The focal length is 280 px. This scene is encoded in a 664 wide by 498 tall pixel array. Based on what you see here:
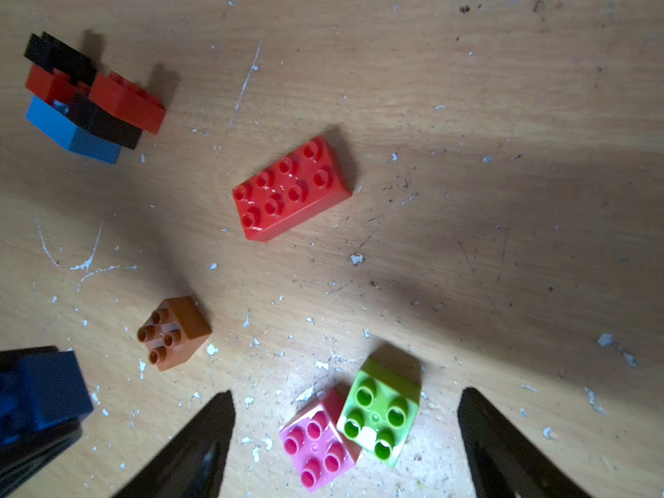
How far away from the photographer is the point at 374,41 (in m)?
0.16

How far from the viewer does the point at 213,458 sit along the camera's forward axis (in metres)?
0.09

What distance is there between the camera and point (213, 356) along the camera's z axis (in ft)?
0.63

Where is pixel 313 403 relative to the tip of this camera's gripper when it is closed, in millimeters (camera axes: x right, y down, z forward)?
(-12, 30, 60)

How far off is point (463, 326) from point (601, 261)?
0.07m

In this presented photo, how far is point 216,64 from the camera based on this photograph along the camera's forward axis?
0.20 meters

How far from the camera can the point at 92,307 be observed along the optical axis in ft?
0.77

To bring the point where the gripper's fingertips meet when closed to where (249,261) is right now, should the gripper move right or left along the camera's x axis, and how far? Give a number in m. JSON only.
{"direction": "left", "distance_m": 0.057}

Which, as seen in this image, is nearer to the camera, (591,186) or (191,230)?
(591,186)

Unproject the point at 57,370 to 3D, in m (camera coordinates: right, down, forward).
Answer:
(-0.116, 0.048, 0.120)

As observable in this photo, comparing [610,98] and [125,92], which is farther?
[125,92]

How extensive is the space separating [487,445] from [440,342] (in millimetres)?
64

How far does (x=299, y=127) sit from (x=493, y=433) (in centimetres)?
16.9

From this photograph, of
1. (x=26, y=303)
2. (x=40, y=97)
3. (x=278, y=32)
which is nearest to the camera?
(x=278, y=32)

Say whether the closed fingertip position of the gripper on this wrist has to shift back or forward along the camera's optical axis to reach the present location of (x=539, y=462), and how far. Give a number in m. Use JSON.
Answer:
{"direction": "back", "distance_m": 0.031}

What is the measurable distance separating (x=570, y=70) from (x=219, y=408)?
199 mm

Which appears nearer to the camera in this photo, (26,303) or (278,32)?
(278,32)

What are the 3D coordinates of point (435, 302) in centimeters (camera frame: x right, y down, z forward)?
(5.4, 2.6, 14.4)

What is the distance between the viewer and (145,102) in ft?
0.66

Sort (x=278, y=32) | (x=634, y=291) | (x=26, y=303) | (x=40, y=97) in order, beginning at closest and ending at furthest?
(x=634, y=291)
(x=278, y=32)
(x=40, y=97)
(x=26, y=303)

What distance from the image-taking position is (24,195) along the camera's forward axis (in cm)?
27.6

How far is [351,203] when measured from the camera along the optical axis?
0.534ft

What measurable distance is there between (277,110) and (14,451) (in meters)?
0.19

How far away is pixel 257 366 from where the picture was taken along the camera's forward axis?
0.587ft

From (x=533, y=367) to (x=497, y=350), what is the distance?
0.052 ft

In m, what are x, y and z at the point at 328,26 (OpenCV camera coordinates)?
(-0.002, -0.130, 0.173)

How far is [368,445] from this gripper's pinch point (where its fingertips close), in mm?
54
